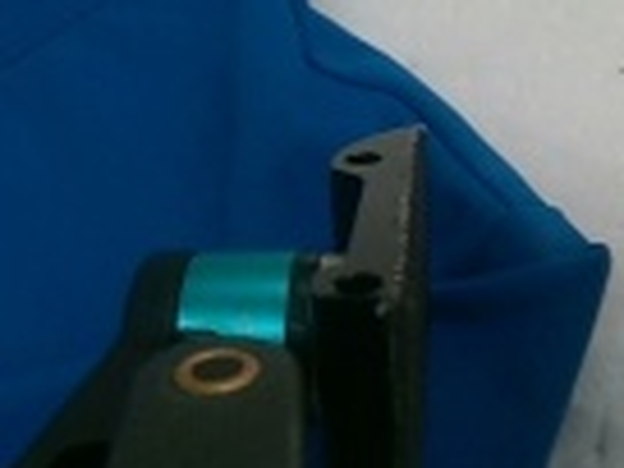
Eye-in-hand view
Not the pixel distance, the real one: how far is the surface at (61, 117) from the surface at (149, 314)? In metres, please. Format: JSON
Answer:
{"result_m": 0.067}
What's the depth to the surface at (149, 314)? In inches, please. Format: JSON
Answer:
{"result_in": 3.2}
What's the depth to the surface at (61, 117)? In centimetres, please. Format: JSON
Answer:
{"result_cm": 14.1}
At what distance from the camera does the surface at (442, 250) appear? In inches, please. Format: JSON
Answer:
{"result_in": 4.0}
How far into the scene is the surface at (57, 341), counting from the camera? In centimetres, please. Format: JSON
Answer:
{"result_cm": 12.7}
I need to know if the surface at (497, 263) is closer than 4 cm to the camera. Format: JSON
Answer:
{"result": false}
